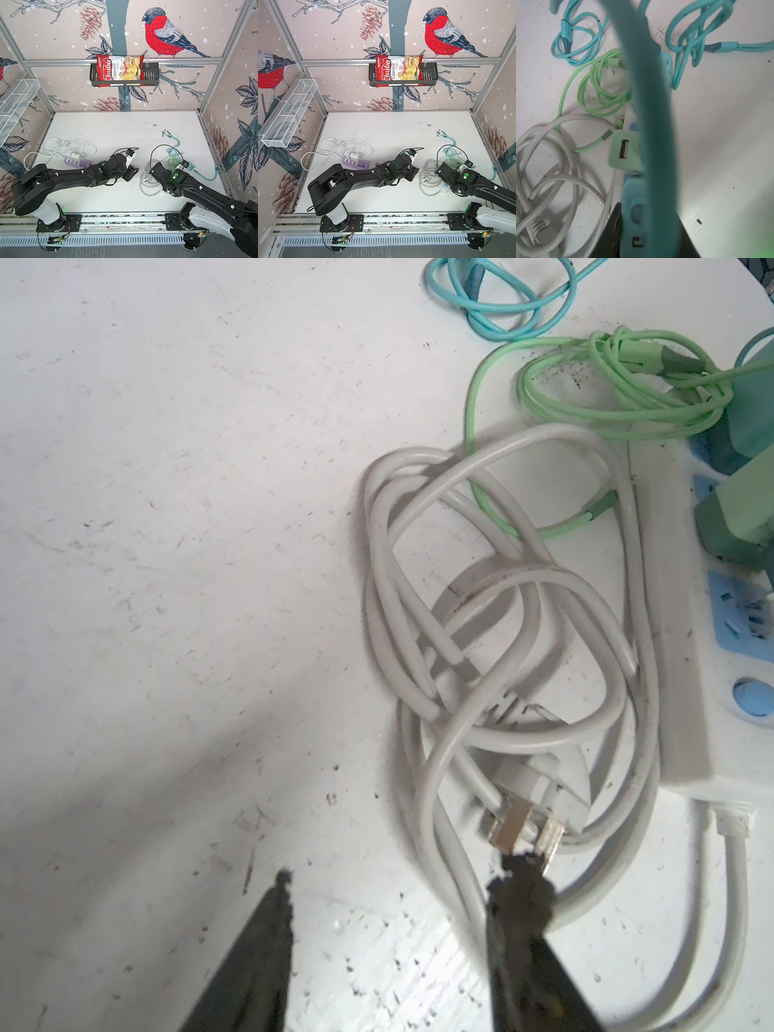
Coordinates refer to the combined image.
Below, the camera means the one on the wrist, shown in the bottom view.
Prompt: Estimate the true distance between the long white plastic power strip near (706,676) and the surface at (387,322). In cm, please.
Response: I get 20.6 centimetres.

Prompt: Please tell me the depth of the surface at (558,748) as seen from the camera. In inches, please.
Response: That's 6.7 inches.

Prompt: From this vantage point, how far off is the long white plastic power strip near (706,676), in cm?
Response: Looks like 20.2 centimetres.

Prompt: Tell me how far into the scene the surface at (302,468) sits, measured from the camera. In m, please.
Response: The surface at (302,468) sits about 0.201 metres away.

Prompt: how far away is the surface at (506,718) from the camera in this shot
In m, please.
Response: 0.177 metres from the camera.

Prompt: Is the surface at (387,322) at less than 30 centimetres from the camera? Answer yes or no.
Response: yes

